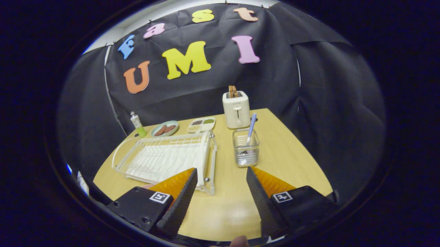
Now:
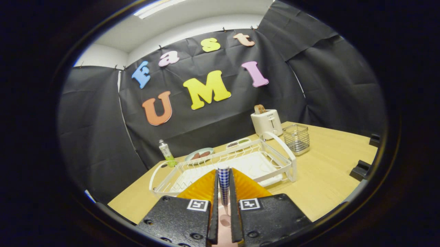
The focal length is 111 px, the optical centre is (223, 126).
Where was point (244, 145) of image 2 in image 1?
[196, 133]
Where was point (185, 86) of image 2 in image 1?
[164, 56]
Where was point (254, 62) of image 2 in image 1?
[249, 37]
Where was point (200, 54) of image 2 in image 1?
[188, 25]
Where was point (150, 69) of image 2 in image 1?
[135, 41]
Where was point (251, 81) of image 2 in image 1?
[238, 56]
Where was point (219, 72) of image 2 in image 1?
[203, 42]
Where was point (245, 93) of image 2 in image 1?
[227, 68]
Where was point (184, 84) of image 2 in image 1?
[163, 54]
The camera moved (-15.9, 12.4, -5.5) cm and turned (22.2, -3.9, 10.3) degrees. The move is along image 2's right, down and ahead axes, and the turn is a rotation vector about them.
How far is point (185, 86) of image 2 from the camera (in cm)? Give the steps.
Same point in image 1: (164, 56)
Lens distortion: too large to triangulate
Estimated depth ~ 82.9 cm
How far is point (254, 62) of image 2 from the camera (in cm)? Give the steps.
Same point in image 1: (249, 37)
Lens distortion: too large to triangulate
Estimated depth ~ 81.5 cm
